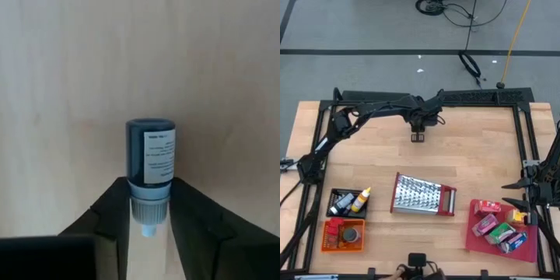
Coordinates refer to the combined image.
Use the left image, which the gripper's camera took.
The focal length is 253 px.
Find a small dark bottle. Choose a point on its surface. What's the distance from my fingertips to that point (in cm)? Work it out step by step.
Where the fingertips would meet: at (149, 186), depth ≈ 11.0 cm
Small dark bottle: at (149, 154), depth ≈ 8.4 cm
Forward = object depth - fingertip depth = 8.4 - 11.0 = -2.6 cm
Right of the fingertips ≈ -0.2 cm
Down from the fingertips ≈ -1.5 cm
Straight-line distance = sqrt(forward^2 + right^2 + down^2) = sqrt((-2.6)^2 + (-0.2)^2 + (-1.5)^2) = 3.0 cm
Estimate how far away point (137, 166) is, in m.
0.09
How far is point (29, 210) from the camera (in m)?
0.13
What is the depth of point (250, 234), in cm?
6.0
